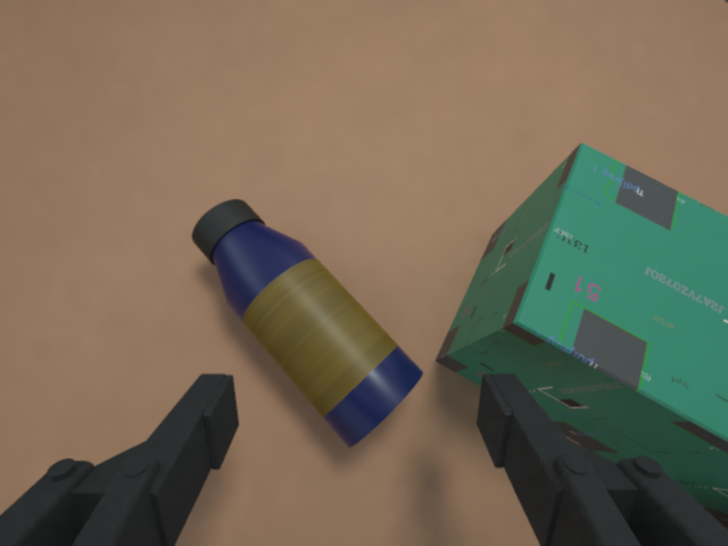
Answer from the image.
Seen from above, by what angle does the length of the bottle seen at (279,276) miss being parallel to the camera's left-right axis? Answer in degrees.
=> 47
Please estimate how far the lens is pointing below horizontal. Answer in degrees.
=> 67
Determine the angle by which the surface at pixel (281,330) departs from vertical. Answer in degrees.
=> 53
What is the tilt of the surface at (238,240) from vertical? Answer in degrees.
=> 68
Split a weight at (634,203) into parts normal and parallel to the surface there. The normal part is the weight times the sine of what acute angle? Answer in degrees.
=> 90
